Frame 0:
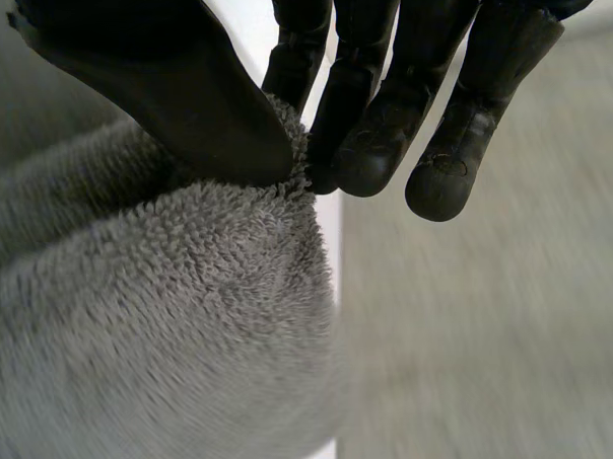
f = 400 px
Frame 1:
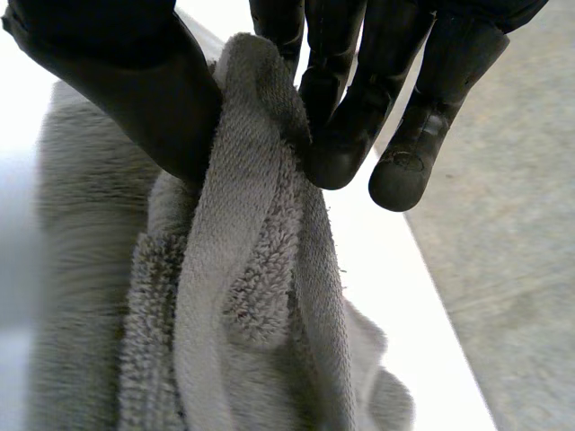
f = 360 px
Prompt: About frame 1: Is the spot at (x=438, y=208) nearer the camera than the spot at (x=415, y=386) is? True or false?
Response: False

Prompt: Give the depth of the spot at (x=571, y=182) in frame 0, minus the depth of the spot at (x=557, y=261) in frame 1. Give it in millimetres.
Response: 99 millimetres

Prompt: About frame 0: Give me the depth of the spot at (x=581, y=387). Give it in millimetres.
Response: 497 millimetres

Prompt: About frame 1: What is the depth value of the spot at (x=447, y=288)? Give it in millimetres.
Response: 589 millimetres

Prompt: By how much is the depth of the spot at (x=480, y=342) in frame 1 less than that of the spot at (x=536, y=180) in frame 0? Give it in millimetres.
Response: 83 millimetres

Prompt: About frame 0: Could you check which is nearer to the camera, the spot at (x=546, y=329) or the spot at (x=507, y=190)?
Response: The spot at (x=546, y=329)

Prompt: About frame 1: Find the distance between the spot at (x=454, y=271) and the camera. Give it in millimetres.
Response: 588 millimetres

